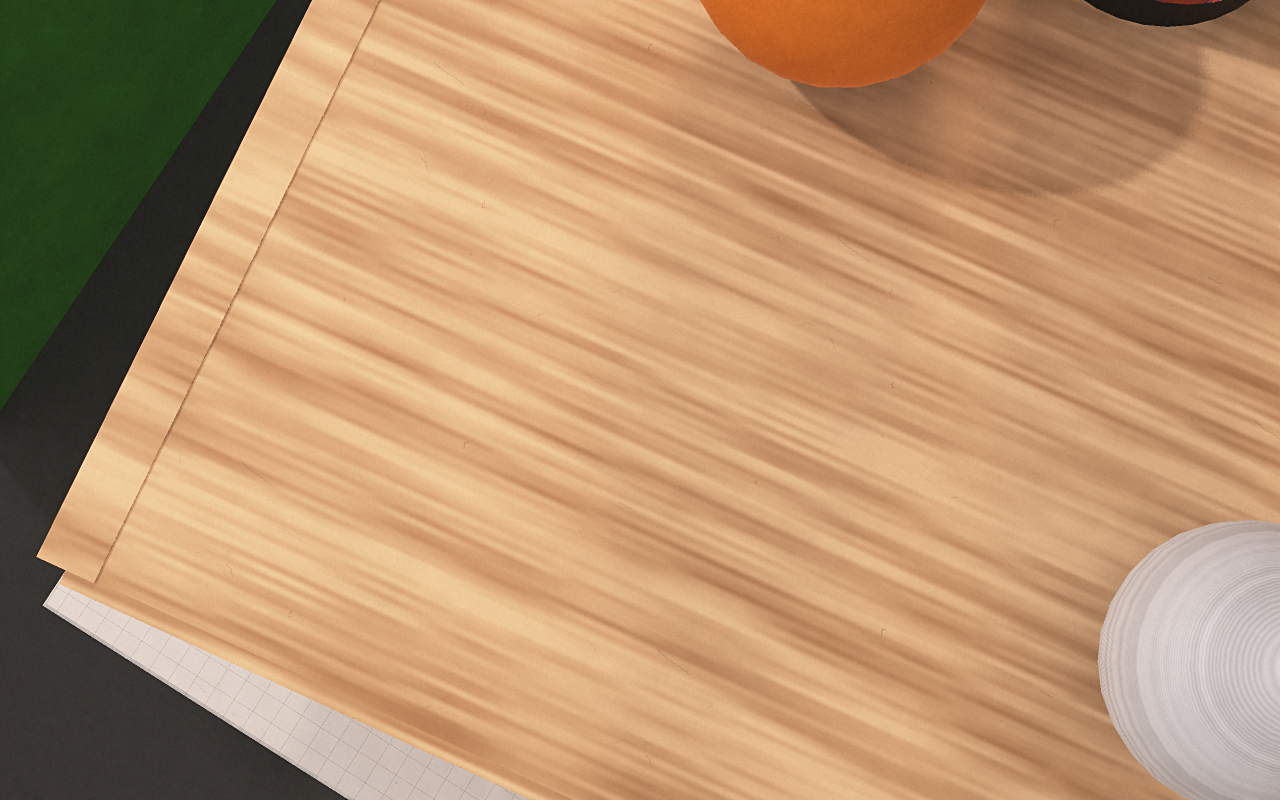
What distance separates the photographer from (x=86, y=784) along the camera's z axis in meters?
1.397

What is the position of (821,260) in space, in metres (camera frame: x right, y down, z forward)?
(0.043, -0.033, 0.398)

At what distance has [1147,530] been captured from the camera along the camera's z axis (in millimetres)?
390

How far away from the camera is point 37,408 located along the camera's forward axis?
56.68 inches

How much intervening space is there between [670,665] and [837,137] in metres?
0.132

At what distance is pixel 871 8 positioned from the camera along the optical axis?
349mm

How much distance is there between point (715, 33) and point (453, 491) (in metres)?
0.127

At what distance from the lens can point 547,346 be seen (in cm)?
39.5

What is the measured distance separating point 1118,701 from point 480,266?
0.174 m

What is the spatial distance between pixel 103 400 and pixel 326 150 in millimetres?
1111

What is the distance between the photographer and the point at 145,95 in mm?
1356

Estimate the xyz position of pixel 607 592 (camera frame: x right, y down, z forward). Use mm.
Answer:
(-8, 45, 387)

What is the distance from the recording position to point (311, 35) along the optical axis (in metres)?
0.405

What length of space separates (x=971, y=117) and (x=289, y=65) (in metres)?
0.165

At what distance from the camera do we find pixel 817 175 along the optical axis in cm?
40.1

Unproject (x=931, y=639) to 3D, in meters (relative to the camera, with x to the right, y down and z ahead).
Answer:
(0.067, 0.055, 0.386)

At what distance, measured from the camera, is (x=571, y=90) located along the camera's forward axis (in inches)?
15.89

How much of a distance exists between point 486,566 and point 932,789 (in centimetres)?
11.4
